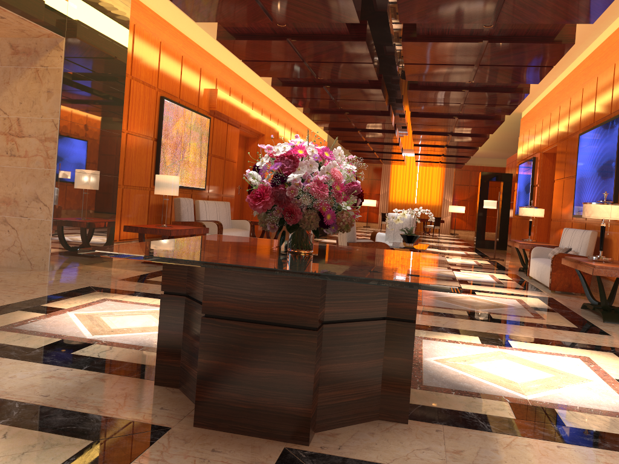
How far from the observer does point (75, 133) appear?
658 centimetres

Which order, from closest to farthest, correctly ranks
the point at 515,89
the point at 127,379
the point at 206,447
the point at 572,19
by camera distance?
1. the point at 206,447
2. the point at 127,379
3. the point at 572,19
4. the point at 515,89

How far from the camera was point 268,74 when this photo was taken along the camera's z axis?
9612mm

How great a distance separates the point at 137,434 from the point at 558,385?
2.54 metres

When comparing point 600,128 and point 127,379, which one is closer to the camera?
point 127,379

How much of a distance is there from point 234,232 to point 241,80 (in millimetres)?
3967

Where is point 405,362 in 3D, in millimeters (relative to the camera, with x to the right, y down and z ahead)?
(456, 723, 2552)

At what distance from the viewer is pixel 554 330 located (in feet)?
16.5

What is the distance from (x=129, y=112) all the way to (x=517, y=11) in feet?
17.5

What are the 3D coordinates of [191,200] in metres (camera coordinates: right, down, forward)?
(-2.02, -0.18, 9.15)

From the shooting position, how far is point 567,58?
1032cm

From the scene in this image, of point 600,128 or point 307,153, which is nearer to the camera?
point 307,153

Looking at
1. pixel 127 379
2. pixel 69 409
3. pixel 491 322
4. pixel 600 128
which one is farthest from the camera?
pixel 600 128

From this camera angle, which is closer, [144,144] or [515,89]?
[144,144]

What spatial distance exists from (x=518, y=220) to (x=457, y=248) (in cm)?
222

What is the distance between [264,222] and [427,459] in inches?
52.8

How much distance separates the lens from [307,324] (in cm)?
224

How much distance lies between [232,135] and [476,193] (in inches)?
777

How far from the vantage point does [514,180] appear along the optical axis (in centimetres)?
1987

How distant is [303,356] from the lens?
2244 millimetres

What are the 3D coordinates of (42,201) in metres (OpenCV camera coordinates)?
(-3.15, -0.11, 6.32)

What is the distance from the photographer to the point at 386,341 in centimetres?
257

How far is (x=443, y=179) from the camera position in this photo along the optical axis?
94.9 ft
